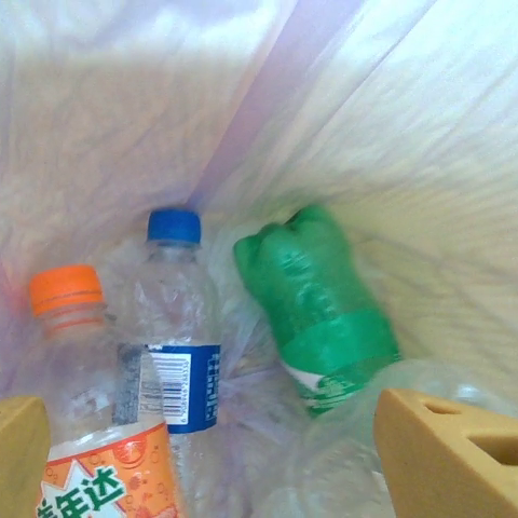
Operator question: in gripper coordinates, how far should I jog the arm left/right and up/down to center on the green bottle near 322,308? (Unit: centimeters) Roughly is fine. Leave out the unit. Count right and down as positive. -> [6, 5]
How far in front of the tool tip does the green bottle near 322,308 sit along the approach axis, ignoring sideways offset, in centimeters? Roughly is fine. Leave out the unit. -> 11
